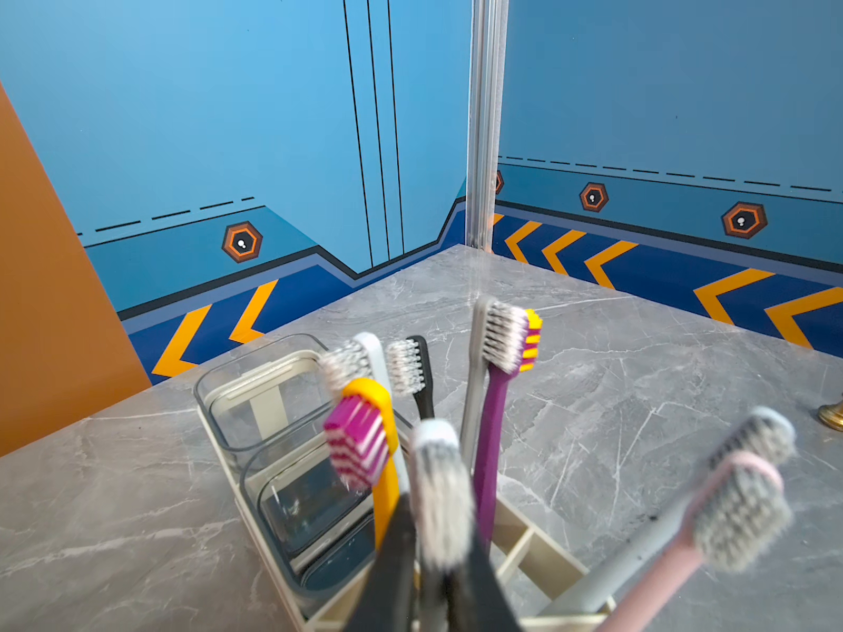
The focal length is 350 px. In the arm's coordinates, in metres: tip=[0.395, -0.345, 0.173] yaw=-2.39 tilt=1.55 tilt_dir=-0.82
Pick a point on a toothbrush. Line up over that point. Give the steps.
Toothbrush: at (511, 323)
Going straight down, the gripper lands at: (433, 510)
Error right in the picture ≈ 0.025 m
Error up in the picture ≈ 0.036 m
Picture right, in the arm's axes = (cos(yaw), sin(yaw)) = (cos(-2.39), sin(-2.39)) = (-0.731, -0.683)
Picture up, in the arm's axes = (-sin(yaw), cos(yaw)) = (0.683, -0.731)
Move = error right × picture right + error up × picture up = 0.025 × (-0.731, -0.683) + 0.036 × (0.683, -0.731) = (0.006, -0.043) m
Target = tip + move = (0.395, -0.345) + (0.006, -0.043) = (0.401, -0.388) m
Length of the move = √(0.006² + (-0.043)²) = 0.043 m
Lined up before moving (within 0.02 m)? 0.043 ≥ 0.02, so no
